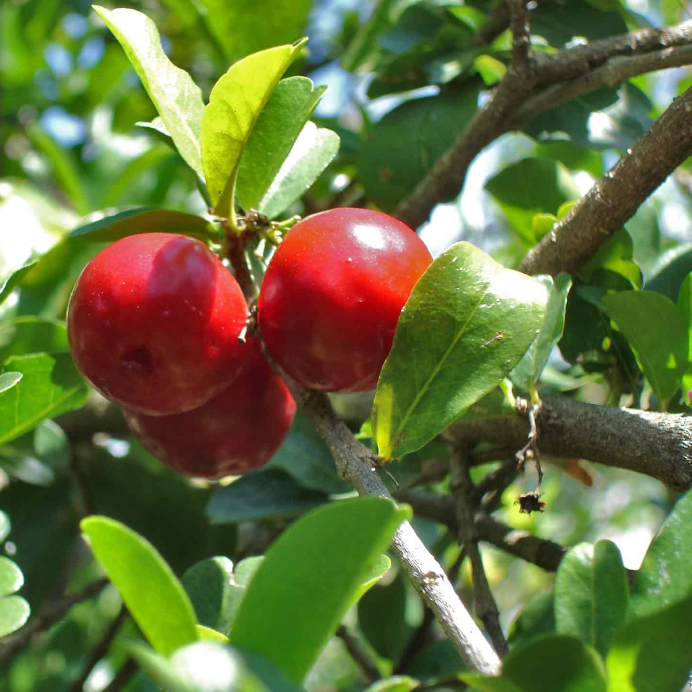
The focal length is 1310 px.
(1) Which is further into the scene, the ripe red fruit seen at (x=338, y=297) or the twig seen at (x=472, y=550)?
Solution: The twig.
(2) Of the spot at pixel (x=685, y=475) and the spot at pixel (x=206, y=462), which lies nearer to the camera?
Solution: The spot at pixel (x=685, y=475).
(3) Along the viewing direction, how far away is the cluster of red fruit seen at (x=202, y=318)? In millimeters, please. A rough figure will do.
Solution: 155 mm.
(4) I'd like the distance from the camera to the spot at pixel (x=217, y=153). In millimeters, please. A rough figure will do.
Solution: 158 mm.
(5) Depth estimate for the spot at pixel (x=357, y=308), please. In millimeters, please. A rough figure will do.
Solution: 152 mm.
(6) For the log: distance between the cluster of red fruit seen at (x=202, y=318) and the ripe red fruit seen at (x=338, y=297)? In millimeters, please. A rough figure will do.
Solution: 16 mm.
